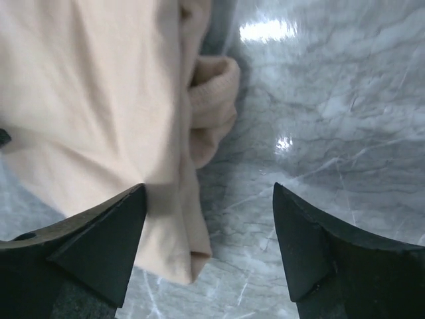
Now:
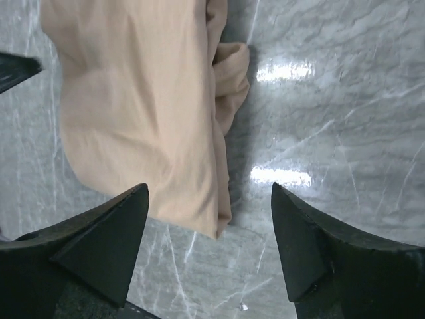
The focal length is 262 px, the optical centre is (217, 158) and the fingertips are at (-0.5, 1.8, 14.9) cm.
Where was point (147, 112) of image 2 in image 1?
[104, 132]
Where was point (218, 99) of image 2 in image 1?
[194, 130]
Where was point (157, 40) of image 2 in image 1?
[110, 37]
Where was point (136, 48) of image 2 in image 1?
[83, 45]
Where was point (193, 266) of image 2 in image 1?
[168, 289]
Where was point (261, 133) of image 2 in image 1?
[245, 162]
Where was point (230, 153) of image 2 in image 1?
[206, 180]
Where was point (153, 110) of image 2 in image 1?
[112, 130]
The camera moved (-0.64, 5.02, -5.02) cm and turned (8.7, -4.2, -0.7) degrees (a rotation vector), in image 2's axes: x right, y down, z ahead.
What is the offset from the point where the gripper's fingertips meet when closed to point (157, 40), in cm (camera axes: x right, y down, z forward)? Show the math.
Same point in image 1: (110, 37)
Lens distortion: small
With the camera's turn undone = (110, 37) rotated by (-8.7, 4.2, 0.7) degrees = (138, 84)
Disparity in y = 84 − 40 = 44 px
Pixels from centre = 84 − 158 = -74 px
Depth = (focal length × move down − pixels from centre × move ahead) / disparity = (262 × 5.02 − (-74) × (-5.02)) / 44 = (1315.24 − 371.48) / 44 = 943.76 / 44 = 21.4 cm
Right of the camera = (x − centre x) × depth / focal length = (157 − 217) × 21.4 / 262 = -4.9 cm
Down from the camera = (y − centre y) × depth / focal length = (40 − 158) × 21.4 / 262 = -9.6 cm
Offset = (right, down, depth) − fingertips = (-4.9, -9.6, 21.4) − (-0.5, 1.8, 14.9) = (-4.4, -11.4, 6.5) cm
Between the fingers? no
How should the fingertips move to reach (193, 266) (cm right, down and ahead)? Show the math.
Same point in image 1: (168, 289)
Lens distortion: small
With the camera's turn undone = (168, 289) rotated by (-8.7, 4.2, 0.7) degrees = (182, 341)
Disparity in y = 341 − 266 = 75 px
Pixels from centre = 341 − 158 = 183 px
Depth = (focal length × move down − pixels from centre × move ahead) / disparity = (262 × 5.02 − 183 × (-5.02)) / 75 = (1315.24 − (-918.66)) / 75 = 2233.9 / 75 = 29.8 cm
Right of the camera ≈ -2.8 cm
Down from the camera ≈ 12.5 cm
Offset = (right, down, depth) − fingertips = (-2.8, 12.5, 29.8) − (-0.5, 1.8, 14.9) = (-2.3, 10.7, 14.9) cm
Between the fingers? no
